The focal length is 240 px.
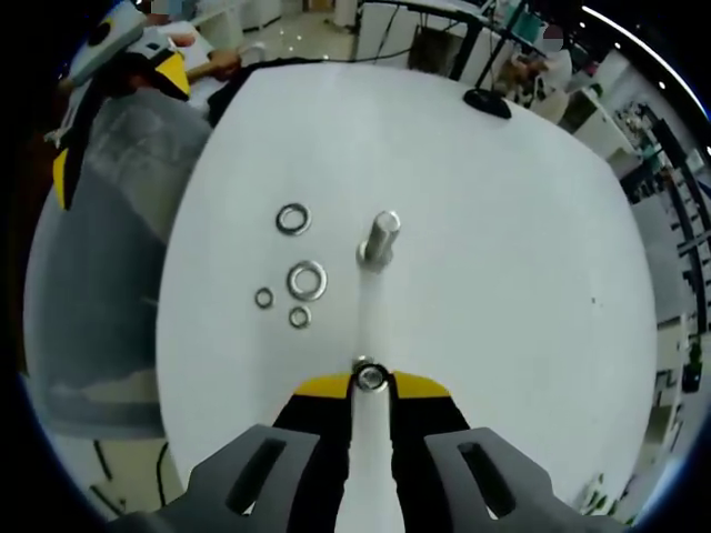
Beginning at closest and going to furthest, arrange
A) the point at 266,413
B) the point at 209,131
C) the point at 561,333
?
the point at 266,413 < the point at 561,333 < the point at 209,131

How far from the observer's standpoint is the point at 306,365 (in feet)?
0.596

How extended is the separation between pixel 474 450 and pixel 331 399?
0.176ft

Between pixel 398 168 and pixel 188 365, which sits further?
pixel 398 168

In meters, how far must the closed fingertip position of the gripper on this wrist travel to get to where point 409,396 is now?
0.048

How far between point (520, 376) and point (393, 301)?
6.59 inches

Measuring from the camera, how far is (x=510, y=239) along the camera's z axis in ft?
0.789

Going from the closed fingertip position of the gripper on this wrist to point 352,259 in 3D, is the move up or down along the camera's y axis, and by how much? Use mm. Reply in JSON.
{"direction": "up", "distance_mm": 73}

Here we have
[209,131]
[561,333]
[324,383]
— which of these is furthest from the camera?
[209,131]

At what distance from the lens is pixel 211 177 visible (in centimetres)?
22.7

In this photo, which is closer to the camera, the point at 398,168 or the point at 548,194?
the point at 398,168

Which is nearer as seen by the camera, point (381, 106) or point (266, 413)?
point (266, 413)

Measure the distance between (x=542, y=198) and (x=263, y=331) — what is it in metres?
0.407

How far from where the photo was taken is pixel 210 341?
17.7 cm

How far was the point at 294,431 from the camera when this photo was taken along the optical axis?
0.060 m

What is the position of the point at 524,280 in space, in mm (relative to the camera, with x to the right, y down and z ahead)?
(187, 11, 227)

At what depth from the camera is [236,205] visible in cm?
21.8

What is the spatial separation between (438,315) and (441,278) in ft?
0.119

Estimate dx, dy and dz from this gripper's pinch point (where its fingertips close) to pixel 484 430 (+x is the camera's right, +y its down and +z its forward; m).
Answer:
(0.034, -0.012, -0.072)

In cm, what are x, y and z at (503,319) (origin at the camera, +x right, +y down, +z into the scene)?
(14.6, 5.0, 21.1)

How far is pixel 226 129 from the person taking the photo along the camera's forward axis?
0.253 meters

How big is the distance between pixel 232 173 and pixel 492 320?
329 mm

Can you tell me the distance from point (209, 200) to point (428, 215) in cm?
24.3

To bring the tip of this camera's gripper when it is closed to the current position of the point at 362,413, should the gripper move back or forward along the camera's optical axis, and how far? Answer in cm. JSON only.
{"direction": "forward", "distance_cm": 4.9}

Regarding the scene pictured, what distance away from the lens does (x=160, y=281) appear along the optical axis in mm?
188

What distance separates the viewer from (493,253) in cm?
23.1

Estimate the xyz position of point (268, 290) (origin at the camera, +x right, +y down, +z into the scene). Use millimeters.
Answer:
(-84, 17, 196)
